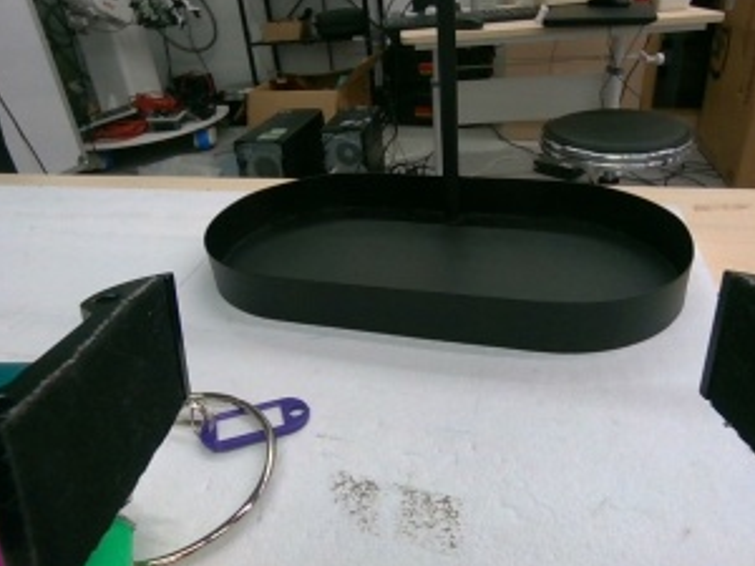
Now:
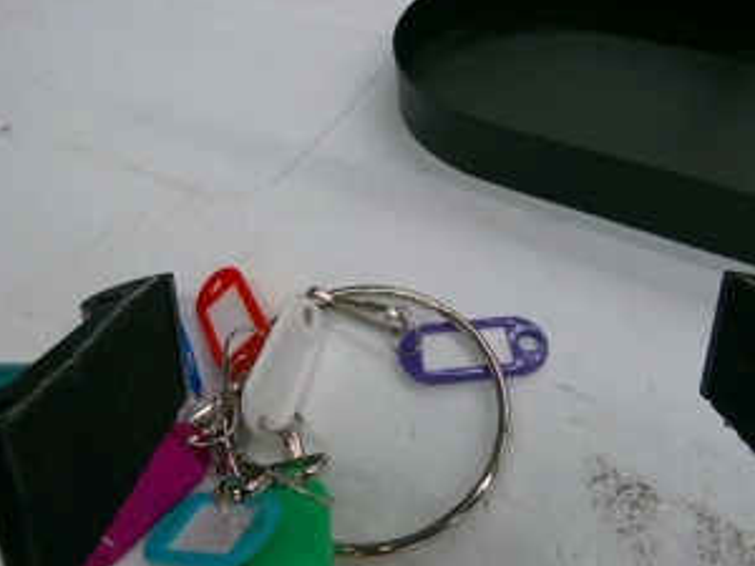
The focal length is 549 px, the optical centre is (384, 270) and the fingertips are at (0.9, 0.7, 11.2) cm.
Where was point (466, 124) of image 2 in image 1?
[268, 283]
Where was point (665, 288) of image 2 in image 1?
[394, 364]
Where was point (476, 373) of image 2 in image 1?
[256, 437]
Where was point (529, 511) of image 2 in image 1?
[290, 514]
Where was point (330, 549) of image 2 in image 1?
[130, 564]
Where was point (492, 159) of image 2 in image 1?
[284, 303]
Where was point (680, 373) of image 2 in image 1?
[399, 412]
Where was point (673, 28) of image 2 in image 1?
[411, 212]
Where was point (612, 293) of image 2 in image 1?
[358, 373]
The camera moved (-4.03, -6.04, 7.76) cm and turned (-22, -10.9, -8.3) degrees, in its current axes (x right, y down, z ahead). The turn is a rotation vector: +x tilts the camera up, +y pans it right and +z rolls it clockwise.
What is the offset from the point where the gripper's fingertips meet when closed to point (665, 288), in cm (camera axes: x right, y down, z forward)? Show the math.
Match in image 1: (394, 364)
Lens distortion: small
With the camera's turn undone = (394, 364) rotated by (22, 10.9, 8.3) degrees = (503, 159)
Shift in x = 503 − 665 = -162 px
Pixels from centre = 503 − 384 = 119 px
Depth = (focal length × move right − pixels from centre × move ahead) ÷ shift = (549 × (-4.03) − 119 × 7.76) ÷ (-162) = (-2212.47 − 923.44) ÷ (-162) = -3135.91 ÷ (-162) = 19.4 cm
Right of the camera = (x − centre x) × depth ÷ focal length = (665 − 384) × 19.4 ÷ 549 = 9.9 cm
Down from the camera = (y − centre y) × depth ÷ focal length = (288 − 270) × 19.4 ÷ 549 = 0.6 cm
From the fingertips = (right, down, depth) − fingertips = (9.9, 0.6, 19.4) − (0.9, 0.7, 11.2) = (9.0, -0.1, 8.2) cm
Would closing now pinch that exact spot? no
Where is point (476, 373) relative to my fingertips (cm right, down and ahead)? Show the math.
Match in image 1: (256, 437)
Lens distortion: small
With the camera's turn undone = (256, 437) rotated by (22, 10.9, 8.3) degrees = (360, 208)
Shift in y = 208 − 373 = -165 px
Pixels from centre = 208 − 270 = -62 px
Depth = (focal length × move down − pixels from centre × move ahead) ÷ shift = (549 × (-6.04) − (-62) × 7.76) ÷ (-165) = (-3315.96 − (-481.12)) ÷ (-165) = -2834.84 ÷ (-165) = 17.2 cm
Right of the camera = (x − centre x) × depth ÷ focal length = (476 − 384) × 17.2 ÷ 549 = 2.9 cm
Down from the camera = (y − centre y) × depth ÷ focal length = (373 − 270) × 17.2 ÷ 549 = 3.2 cm
From the fingertips = (right, down, depth) − fingertips = (2.9, 3.2, 17.2) − (0.9, 0.7, 11.2) = (2.0, 2.5, 6.0) cm
Would closing now pinch that exact spot? no
